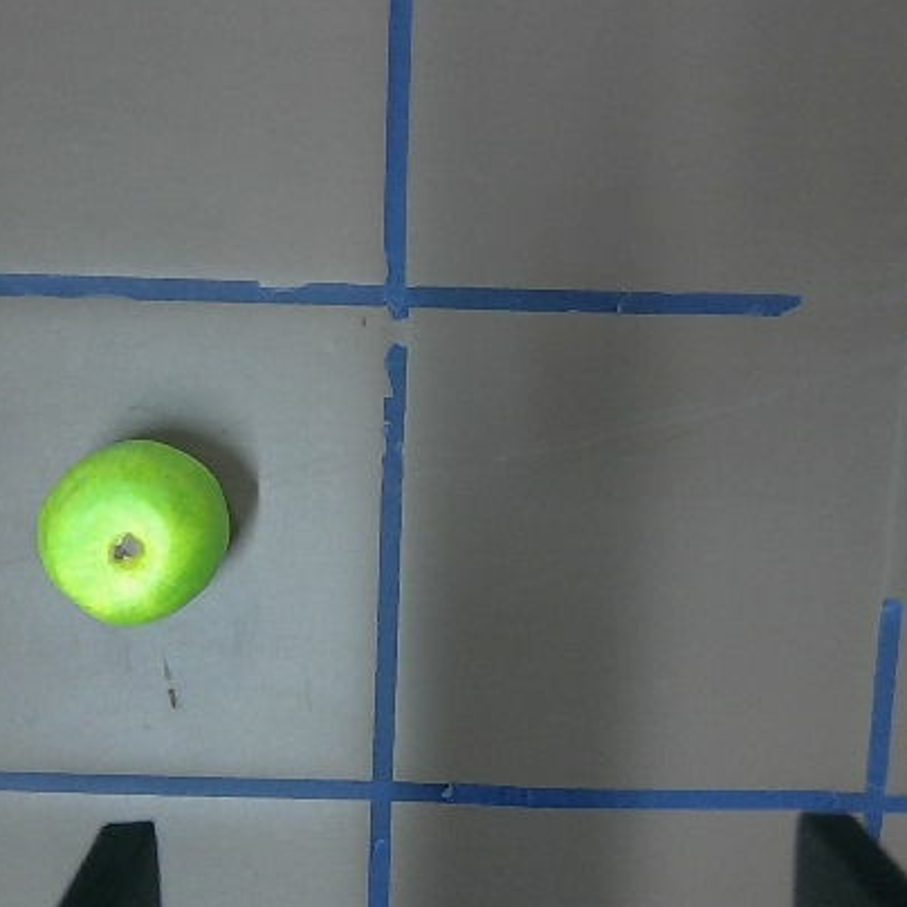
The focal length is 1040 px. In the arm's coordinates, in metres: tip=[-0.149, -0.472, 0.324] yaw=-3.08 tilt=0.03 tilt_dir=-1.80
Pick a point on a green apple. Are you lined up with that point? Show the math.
Green apple: at (133, 530)
Spot straight below the gripper: (416, 526)
Gap right in the image ≈ -0.117 m
Gap up in the image ≈ 0.010 m
Image right, in the arm's axes = (cos(yaw), sin(yaw)) = (cos(-3.08), sin(-3.08)) = (-0.998, -0.062)
Image up, in the arm's axes = (-sin(yaw), cos(yaw)) = (0.062, -0.998)
Move = gap right × image right + gap up × image up = -0.117 × (-0.998, -0.062) + 0.010 × (0.062, -0.998) = (0.117, -0.003) m
Goal = tip + move = (-0.149, -0.472) + (0.117, -0.003) = (-0.032, -0.475) m
Distance to move = √(0.117² + (-0.003)²) = 0.117 m
Lined up (within 0.02 m)? 0.117 ≥ 0.02, so no
